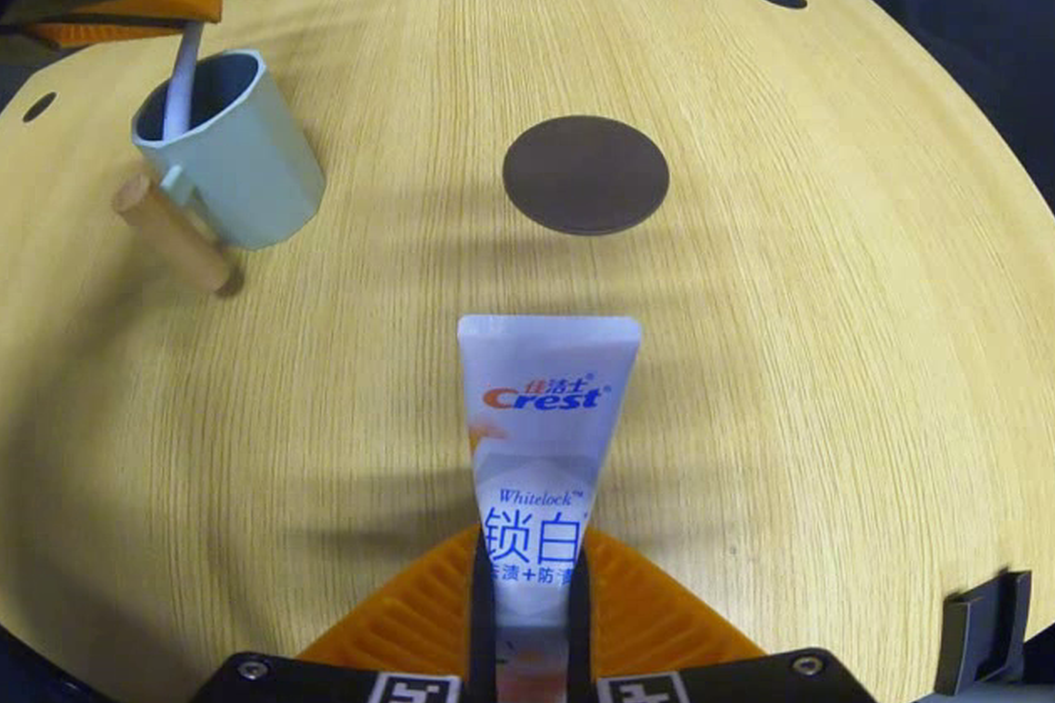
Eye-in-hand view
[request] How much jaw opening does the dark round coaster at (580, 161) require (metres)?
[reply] 0.095
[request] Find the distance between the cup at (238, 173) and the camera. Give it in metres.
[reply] 0.225
